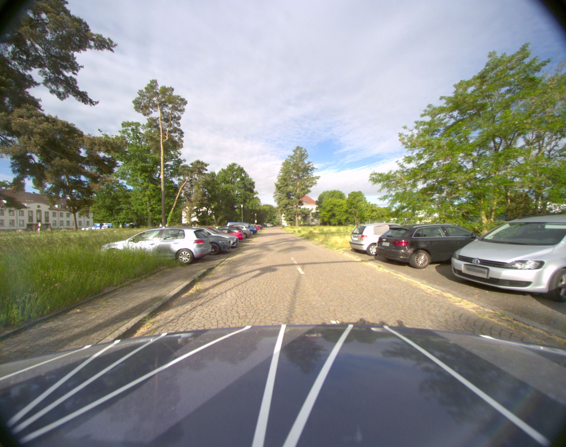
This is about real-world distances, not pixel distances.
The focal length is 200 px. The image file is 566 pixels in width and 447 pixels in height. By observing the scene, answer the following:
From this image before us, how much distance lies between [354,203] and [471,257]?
6139 cm

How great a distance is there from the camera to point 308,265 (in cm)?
776

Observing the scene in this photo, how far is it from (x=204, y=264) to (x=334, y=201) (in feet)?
236

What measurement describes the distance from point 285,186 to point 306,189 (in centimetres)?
768

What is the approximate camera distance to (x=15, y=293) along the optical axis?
3213 millimetres

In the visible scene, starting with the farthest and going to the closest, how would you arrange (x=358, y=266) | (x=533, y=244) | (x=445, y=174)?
(x=445, y=174)
(x=358, y=266)
(x=533, y=244)

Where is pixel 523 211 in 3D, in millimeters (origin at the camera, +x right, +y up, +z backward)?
(15758, 961, -13100)

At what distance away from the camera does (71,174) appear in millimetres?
7418

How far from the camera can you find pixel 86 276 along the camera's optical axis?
4.36 m

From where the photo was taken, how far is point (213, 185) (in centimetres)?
6498

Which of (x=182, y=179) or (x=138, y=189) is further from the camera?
(x=182, y=179)

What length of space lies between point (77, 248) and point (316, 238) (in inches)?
633

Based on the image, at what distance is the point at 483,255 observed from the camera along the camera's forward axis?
4528mm

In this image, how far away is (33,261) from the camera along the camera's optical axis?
442 centimetres

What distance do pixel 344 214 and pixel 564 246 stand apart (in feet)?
209

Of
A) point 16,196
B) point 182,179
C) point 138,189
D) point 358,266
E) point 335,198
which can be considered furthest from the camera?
point 335,198

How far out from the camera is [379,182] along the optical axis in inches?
522

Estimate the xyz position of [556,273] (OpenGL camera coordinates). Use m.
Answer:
(4.92, -0.87, -3.59)

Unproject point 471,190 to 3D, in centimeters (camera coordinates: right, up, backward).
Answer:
(942, 177, -996)

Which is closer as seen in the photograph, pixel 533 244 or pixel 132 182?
pixel 533 244

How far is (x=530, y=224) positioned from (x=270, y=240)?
56.4ft

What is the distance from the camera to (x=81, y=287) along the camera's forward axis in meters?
4.10

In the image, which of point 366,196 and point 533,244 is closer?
point 533,244
